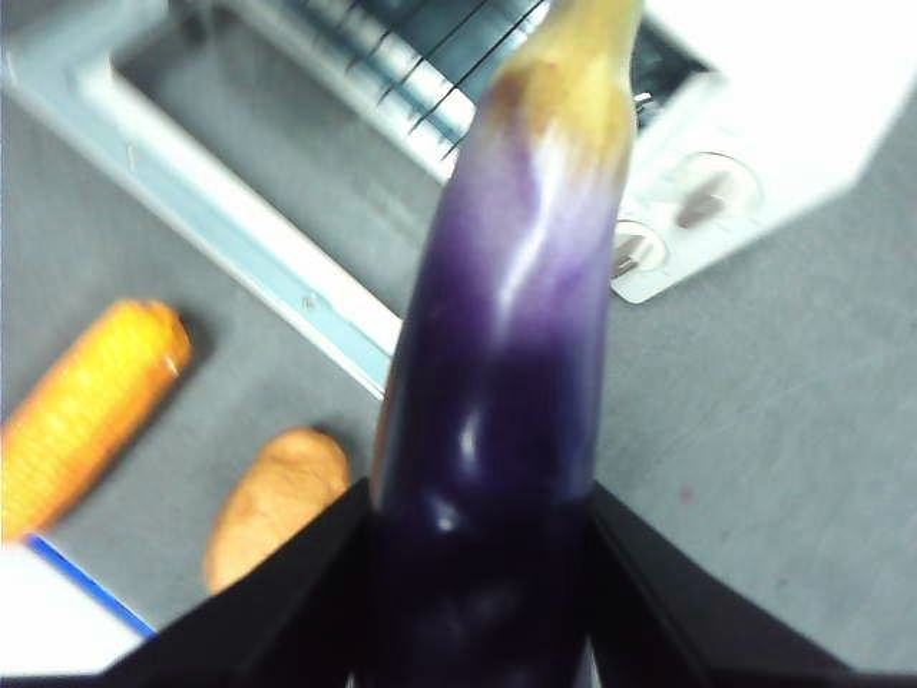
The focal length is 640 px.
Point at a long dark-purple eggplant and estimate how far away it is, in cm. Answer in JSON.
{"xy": [502, 374], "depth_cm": 8.1}
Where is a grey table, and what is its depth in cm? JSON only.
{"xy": [774, 429], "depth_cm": 46.7}
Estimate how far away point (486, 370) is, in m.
0.081
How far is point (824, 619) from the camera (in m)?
0.444
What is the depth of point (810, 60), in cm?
26.9
